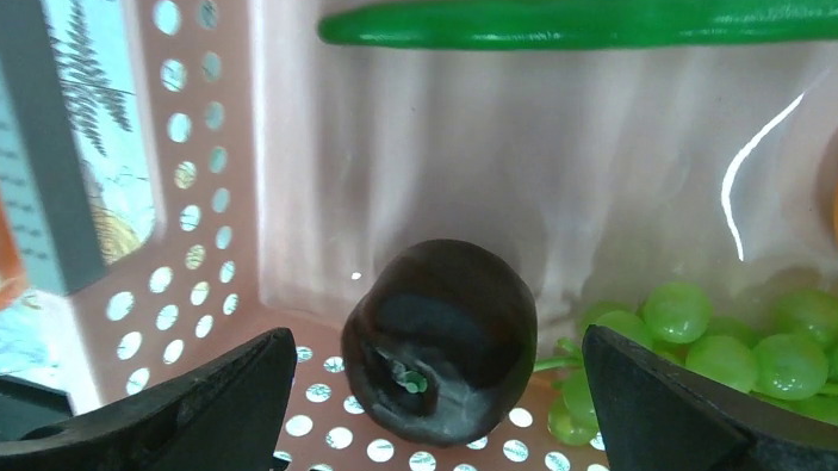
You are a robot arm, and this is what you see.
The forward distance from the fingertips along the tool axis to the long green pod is 48 mm.
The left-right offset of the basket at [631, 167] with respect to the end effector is 61 mm right.
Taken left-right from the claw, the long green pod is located 57 mm right.
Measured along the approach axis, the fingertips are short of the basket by 48 mm.
